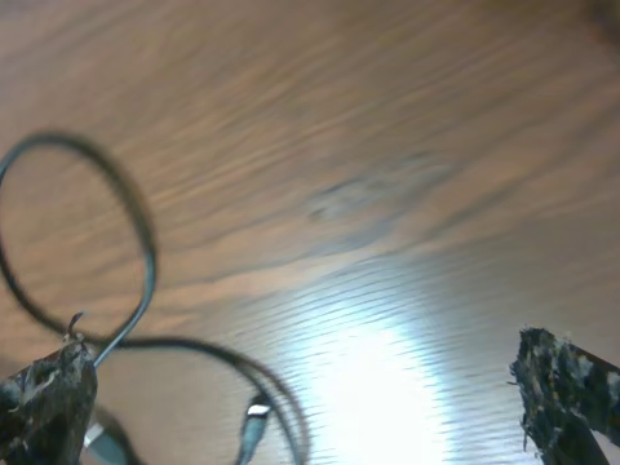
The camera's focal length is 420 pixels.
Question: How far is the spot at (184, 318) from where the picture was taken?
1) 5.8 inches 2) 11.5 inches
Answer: 2) 11.5 inches

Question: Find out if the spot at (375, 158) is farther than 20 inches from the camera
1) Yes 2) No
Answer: 2) No

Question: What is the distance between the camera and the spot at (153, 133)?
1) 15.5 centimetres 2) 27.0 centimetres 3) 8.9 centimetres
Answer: 2) 27.0 centimetres

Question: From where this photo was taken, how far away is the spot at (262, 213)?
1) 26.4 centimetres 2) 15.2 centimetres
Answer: 1) 26.4 centimetres

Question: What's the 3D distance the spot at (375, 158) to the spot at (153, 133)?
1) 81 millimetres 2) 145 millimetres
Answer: 2) 145 millimetres

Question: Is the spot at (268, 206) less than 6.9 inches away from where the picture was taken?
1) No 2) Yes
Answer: 1) No

